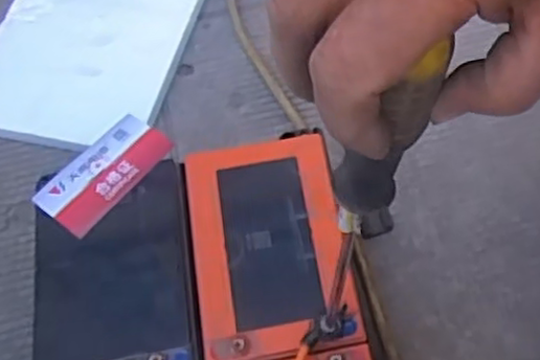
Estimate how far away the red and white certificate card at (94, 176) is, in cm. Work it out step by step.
Endpoints: (56, 221), (153, 127)
Physical size ≈ 9.6 cm
Size in the image = √((153 − 56)² + (221 − 127)²) = 135 px
Focal length ≈ 700 px
Depth = focal length × physical size / size in the image = 700 × 9.6 / 135 = 49.8 cm
